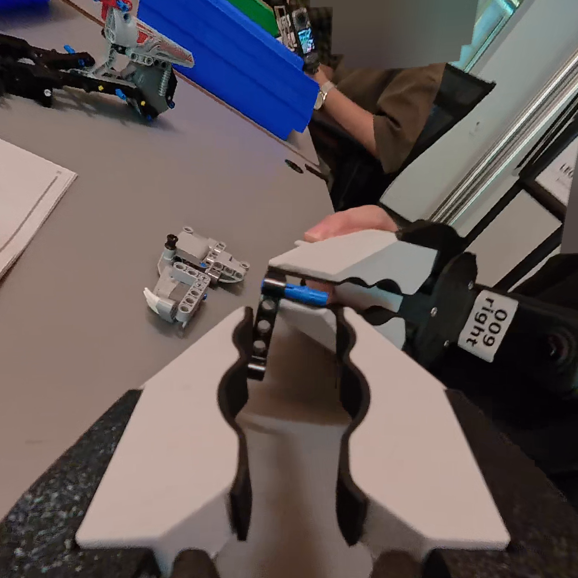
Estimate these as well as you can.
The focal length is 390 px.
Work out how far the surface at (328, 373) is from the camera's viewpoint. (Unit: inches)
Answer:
11.3in.
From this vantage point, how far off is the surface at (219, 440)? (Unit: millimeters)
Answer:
77mm.
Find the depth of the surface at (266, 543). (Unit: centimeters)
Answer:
16.1cm.
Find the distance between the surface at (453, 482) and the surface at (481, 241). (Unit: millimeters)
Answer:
3864mm.
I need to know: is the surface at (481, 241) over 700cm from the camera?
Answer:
No.
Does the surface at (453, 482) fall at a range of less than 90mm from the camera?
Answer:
Yes.
